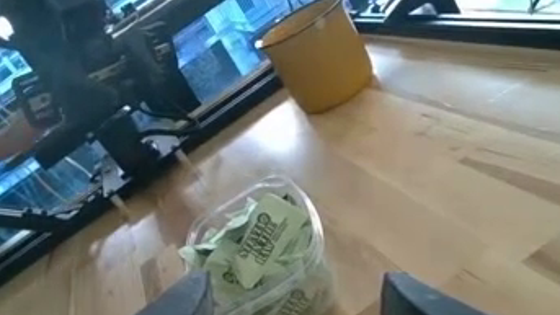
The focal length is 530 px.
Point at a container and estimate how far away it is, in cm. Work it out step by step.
Location: (312, 44)
Opposite edges: (281, 76), (359, 36)
Apparent size = √((359 - 281)² + (76 - 36)²) = 88 px
Physical size ≈ 9.6 cm
Distance from the camera = focal length · physical size / apparent size = 530 · 9.6 / 88 = 57.8 cm
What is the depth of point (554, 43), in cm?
44.3
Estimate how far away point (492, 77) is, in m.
0.456
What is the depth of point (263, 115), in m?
0.681
